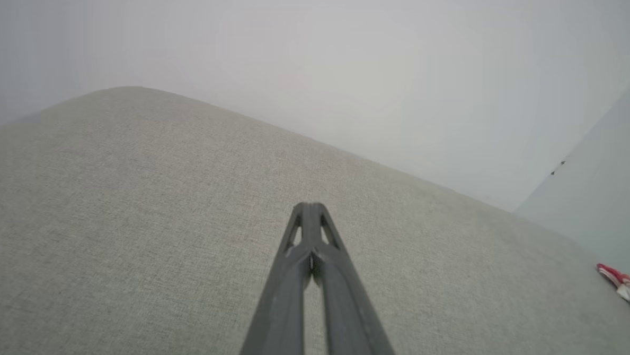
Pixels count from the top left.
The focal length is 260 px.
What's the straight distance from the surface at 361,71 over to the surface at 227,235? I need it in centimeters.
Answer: Looks like 47.6 cm.
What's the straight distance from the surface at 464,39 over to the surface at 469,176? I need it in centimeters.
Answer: Looks like 35.4 cm.
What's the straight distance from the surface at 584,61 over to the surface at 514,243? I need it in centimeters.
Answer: Looks like 49.5 cm.
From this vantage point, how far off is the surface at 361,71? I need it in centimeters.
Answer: Roughly 56.5 cm from the viewpoint.
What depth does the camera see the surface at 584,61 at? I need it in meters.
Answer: Its depth is about 0.531 m.
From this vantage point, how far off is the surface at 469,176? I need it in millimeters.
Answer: 704 mm, roughly.
